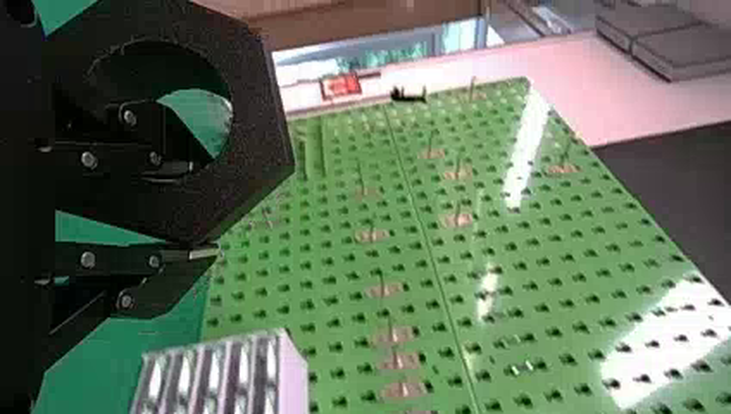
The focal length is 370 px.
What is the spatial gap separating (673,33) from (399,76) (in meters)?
1.076

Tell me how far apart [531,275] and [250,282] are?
23.51 inches

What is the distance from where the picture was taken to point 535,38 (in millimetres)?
1722

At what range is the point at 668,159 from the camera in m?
1.057

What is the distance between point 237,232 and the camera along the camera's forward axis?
93.3cm

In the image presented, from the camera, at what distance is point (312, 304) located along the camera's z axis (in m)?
0.772

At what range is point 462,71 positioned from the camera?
5.149 feet

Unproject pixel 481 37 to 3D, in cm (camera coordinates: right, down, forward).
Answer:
(69.9, -105.8, 226.0)

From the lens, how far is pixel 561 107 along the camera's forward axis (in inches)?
50.99

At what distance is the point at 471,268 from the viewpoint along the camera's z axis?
0.783m

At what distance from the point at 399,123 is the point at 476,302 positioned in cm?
64.5

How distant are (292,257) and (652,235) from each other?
78.4cm

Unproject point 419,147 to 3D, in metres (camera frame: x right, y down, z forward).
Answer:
(0.151, -0.181, 1.076)

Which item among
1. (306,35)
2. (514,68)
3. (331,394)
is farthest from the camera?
(306,35)

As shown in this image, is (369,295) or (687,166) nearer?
(369,295)

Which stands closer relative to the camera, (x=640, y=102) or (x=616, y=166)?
(x=616, y=166)

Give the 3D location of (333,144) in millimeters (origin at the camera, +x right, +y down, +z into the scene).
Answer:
(-103, -203, 1142)

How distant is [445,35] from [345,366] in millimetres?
2178

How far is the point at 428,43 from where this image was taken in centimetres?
232.5

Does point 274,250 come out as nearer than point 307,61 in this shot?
Yes

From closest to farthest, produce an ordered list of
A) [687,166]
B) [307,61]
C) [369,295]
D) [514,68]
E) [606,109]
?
1. [369,295]
2. [687,166]
3. [606,109]
4. [514,68]
5. [307,61]

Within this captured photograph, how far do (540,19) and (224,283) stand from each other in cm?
202.0

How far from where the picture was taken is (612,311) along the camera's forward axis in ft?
2.238
